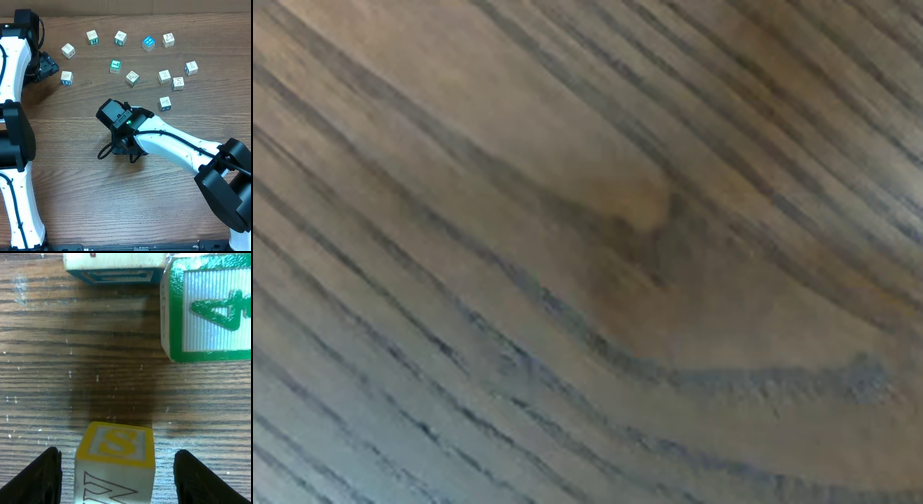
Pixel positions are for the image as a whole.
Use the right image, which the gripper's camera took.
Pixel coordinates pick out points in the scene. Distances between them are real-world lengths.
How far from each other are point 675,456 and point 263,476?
0.07 metres

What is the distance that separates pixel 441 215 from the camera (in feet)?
0.48

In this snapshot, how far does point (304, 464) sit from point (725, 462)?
0.07 m

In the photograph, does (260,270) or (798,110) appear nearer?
(798,110)

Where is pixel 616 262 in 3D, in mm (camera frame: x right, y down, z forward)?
(5, 2, 141)

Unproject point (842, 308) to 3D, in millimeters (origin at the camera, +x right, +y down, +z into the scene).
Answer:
(37, 8, 135)

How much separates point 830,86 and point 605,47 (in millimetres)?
32

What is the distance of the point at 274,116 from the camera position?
5.88 inches

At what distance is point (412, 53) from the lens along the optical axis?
14.4 cm

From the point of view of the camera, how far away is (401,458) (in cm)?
15.3

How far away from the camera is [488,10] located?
140 millimetres

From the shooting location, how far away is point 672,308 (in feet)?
0.46

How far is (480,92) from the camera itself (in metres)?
0.14

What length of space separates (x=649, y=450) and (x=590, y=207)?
0.125 ft

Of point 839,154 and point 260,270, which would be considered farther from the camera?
point 260,270

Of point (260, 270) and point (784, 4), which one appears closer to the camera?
point (784, 4)

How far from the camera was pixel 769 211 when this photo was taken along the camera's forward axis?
0.14m

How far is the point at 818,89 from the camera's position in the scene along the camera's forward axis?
13.2 centimetres

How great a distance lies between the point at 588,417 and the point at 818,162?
5.2 centimetres

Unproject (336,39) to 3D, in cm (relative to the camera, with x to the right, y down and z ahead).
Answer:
(-3.6, -3.0, 14.6)

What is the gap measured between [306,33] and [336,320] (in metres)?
0.04
